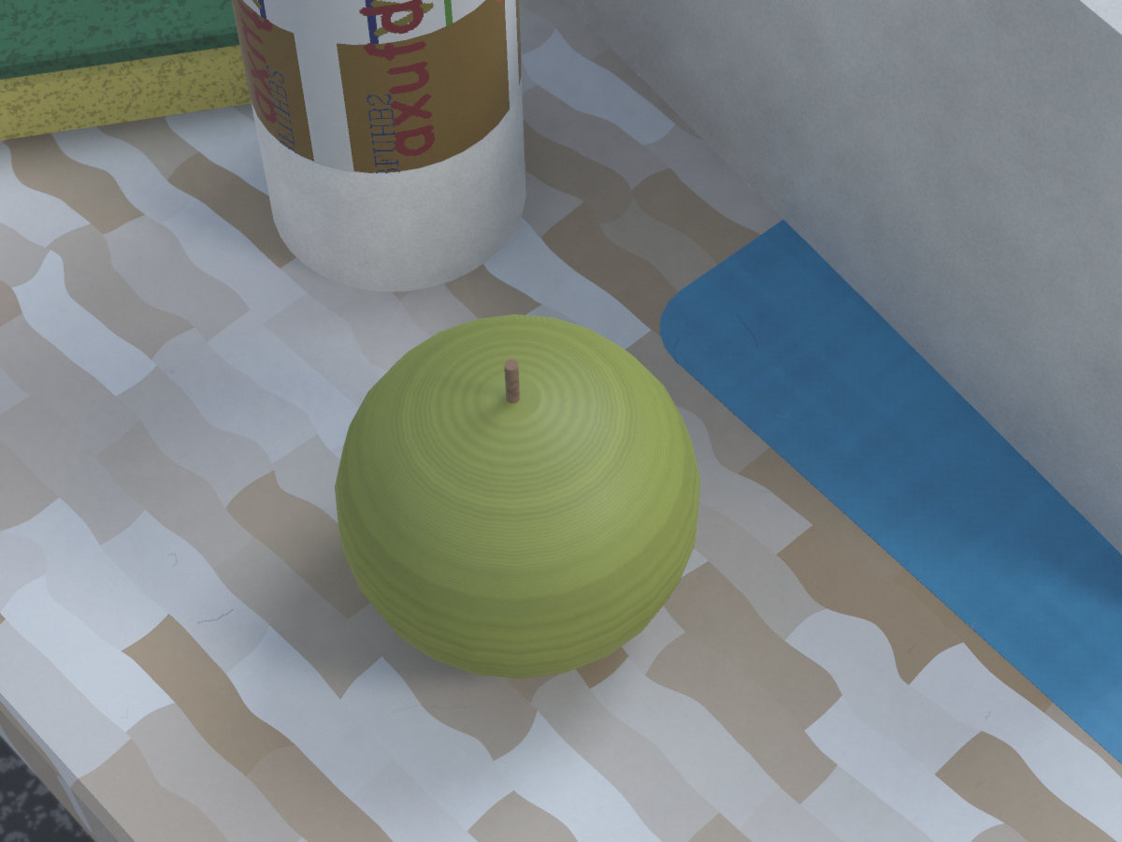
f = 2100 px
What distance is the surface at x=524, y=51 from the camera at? ~52.0 cm
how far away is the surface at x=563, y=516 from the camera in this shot ~37.2 cm
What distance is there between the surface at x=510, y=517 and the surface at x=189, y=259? ~14.6 cm
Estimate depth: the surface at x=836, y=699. ~41.6 cm
